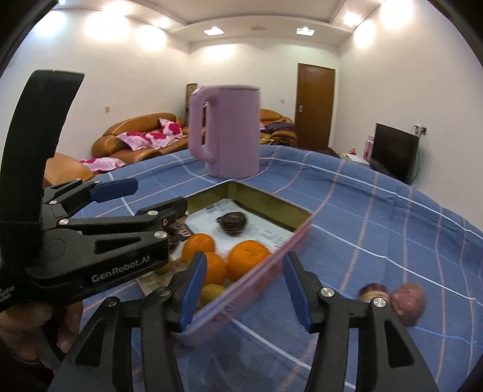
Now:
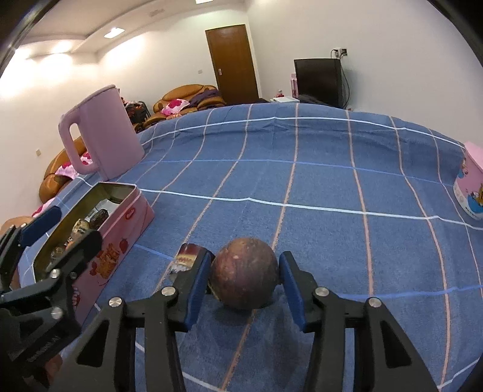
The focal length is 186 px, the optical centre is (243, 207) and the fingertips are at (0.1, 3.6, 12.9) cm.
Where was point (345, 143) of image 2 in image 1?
[434, 232]
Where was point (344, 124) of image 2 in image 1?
[437, 217]
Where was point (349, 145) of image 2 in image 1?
[436, 234]
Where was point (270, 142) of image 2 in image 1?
[390, 214]
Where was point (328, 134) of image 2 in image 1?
[425, 221]
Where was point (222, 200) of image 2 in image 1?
[366, 252]
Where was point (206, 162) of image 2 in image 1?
[339, 210]
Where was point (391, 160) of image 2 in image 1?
[456, 253]
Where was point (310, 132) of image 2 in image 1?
[415, 216]
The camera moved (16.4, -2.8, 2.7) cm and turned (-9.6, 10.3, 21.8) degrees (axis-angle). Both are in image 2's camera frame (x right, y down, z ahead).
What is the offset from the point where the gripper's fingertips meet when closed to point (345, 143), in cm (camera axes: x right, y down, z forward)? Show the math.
Match in image 1: (434, 232)
Lens distortion: too large to triangulate
Estimated depth ≈ 24.5 cm
Right of the camera ≈ 15.8 cm
Down from the camera ≈ -10.0 cm
Offset = (right, down, depth) - fingertips = (15.8, -10.0, 24.5) - (0.1, 3.6, 12.9) = (15.7, -13.6, 11.6) cm
Is that point where the fingertips would close? no
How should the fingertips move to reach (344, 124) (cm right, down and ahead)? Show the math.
Match in image 1: (437, 217)
Lens distortion: too large to triangulate
Estimated depth ≈ 24.3 cm
Right of the camera ≈ 16.1 cm
Down from the camera ≈ -13.2 cm
Offset = (right, down, depth) - fingertips = (16.1, -13.2, 24.3) - (0.1, 3.6, 12.9) = (16.0, -16.8, 11.4) cm
Is that point where the fingertips would close? no
